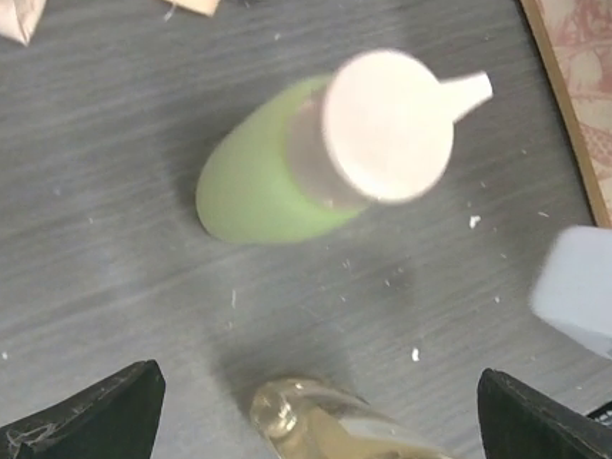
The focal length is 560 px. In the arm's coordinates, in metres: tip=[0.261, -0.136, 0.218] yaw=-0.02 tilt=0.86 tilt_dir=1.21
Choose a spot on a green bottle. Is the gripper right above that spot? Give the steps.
Green bottle: pixel (353, 138)
Where the gripper would land: (199, 309)
Error right in the image ~ 0.021 m
Error up in the image ~ 0.068 m
Image right, in the arm's axes = (cos(yaw), sin(yaw)) = (cos(-0.02), sin(-0.02)) = (1.000, -0.020)
Image up, in the arm's axes = (-sin(yaw), cos(yaw)) = (0.020, 1.000)
Move = error right * image right + error up * image up = 0.021 * (1.000, -0.020) + 0.068 * (0.020, 1.000) = (0.022, 0.068) m
Goal = tip + move = (0.261, -0.136) + (0.022, 0.068) = (0.283, -0.068) m
Distance to move = sqrt(0.022**2 + 0.068**2) = 0.071 m
Lined up (within 0.02 m)? 0.071 >= 0.02, so no
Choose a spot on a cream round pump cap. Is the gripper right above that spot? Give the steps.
Cream round pump cap: pixel (388, 113)
Where the gripper would land: (199, 309)
Error right in the image ~ 0.032 m
Error up in the image ~ 0.078 m
Image right, in the arm's axes = (cos(yaw), sin(yaw)) = (cos(-0.02), sin(-0.02)) = (1.000, -0.020)
Image up, in the arm's axes = (-sin(yaw), cos(yaw)) = (0.020, 1.000)
Move = error right * image right + error up * image up = 0.032 * (1.000, -0.020) + 0.078 * (0.020, 1.000) = (0.034, 0.077) m
Goal = tip + move = (0.261, -0.136) + (0.034, 0.077) = (0.295, -0.059) m
Distance to move = sqrt(0.034**2 + 0.077**2) = 0.084 m
Lined up (within 0.02 m)? 0.084 >= 0.02, so no
